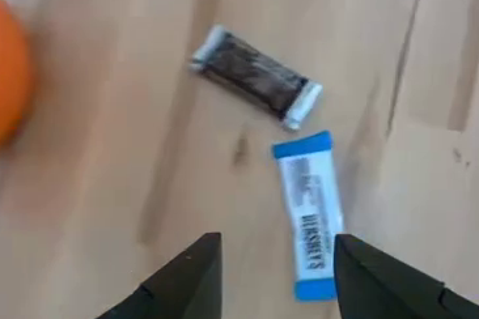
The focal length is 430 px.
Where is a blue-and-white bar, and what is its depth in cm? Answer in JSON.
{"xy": [309, 215], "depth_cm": 24.0}
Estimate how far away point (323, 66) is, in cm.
26.1
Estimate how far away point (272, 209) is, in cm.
25.4
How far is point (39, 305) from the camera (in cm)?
25.4
